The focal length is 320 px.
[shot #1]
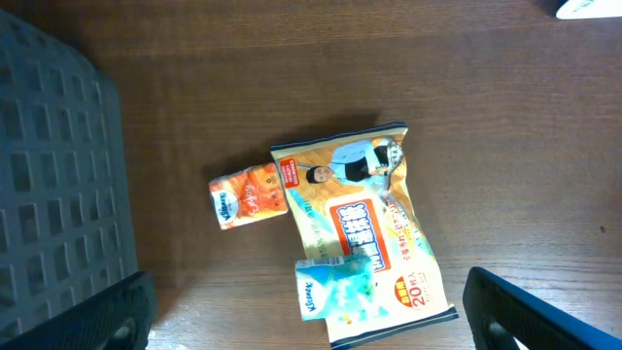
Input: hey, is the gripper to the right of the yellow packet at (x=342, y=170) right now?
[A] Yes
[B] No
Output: B
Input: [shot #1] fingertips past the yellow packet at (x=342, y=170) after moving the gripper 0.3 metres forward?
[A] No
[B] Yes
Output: B
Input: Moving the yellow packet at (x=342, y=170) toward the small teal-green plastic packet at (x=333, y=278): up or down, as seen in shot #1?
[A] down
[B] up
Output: A
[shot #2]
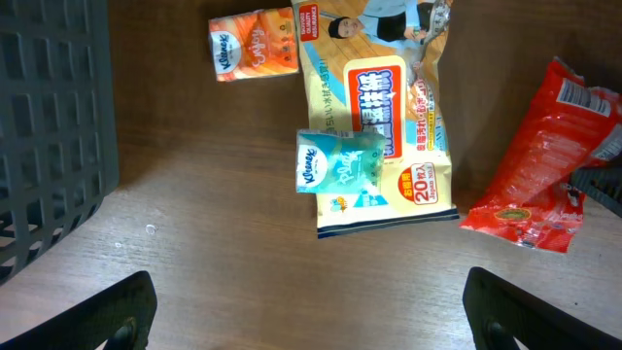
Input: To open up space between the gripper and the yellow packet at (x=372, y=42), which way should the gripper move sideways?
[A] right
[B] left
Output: B
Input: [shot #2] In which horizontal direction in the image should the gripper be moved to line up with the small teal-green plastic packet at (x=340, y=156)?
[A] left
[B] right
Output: B
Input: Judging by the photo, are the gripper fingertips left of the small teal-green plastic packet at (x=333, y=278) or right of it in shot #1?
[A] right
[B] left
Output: B
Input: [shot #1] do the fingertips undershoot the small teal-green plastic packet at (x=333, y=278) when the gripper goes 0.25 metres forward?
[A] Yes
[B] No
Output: B
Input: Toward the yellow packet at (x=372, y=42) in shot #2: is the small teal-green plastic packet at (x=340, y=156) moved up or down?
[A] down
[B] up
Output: B
